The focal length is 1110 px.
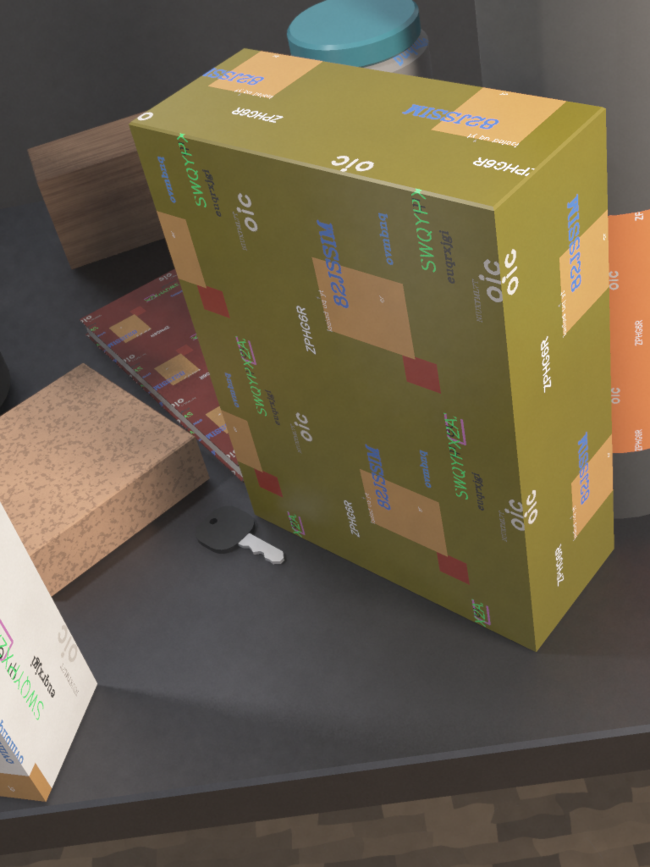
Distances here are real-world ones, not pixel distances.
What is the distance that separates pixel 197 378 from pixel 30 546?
5.69 inches

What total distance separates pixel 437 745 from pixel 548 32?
258mm

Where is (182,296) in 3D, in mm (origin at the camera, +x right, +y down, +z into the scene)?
(-86, -82, 668)

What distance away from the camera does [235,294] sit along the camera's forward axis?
0.426 meters

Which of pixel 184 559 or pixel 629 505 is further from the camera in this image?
pixel 184 559

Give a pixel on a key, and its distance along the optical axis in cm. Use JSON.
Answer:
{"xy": [234, 534], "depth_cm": 52.4}

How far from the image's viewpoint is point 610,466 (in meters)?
0.445

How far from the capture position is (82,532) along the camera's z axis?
1.694 ft

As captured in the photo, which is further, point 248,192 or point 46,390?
point 46,390

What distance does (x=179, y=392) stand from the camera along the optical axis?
0.598 meters

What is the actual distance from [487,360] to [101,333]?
1.159 ft

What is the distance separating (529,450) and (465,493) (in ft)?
0.120

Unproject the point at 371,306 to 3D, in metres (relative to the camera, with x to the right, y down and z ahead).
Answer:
(0.016, -0.043, 0.377)

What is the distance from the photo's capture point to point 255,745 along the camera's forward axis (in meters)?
0.439

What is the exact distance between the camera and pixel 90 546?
1.716 ft

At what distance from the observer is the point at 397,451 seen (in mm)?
421

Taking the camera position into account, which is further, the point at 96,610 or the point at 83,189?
the point at 83,189

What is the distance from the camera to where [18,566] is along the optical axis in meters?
0.415
